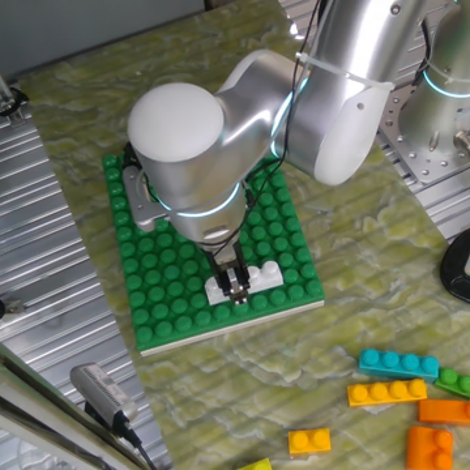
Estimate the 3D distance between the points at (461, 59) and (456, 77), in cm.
4.2
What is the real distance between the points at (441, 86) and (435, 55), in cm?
6.0
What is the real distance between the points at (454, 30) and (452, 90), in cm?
12.1
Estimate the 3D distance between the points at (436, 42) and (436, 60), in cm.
3.1
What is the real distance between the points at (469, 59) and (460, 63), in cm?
1.7
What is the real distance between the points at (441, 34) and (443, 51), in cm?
2.8
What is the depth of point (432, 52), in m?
1.048
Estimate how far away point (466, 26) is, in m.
0.955
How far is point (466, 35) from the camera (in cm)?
96.7
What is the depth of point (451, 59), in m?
1.015
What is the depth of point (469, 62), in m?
1.005
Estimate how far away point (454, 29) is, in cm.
97.6
